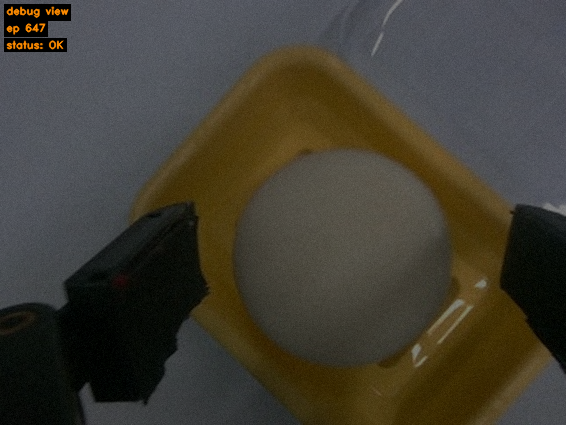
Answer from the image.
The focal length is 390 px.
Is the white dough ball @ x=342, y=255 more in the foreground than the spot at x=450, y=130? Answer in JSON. {"answer": true}
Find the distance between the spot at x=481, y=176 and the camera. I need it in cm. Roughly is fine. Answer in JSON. {"answer_cm": 15}
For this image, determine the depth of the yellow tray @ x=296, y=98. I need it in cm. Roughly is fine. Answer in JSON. {"answer_cm": 15}
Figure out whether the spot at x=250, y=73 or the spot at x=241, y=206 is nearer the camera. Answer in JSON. {"answer": "spot at x=250, y=73"}
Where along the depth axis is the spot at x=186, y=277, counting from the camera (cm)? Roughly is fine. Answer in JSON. {"answer_cm": 9}
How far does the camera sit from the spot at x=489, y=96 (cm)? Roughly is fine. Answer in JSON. {"answer_cm": 15}
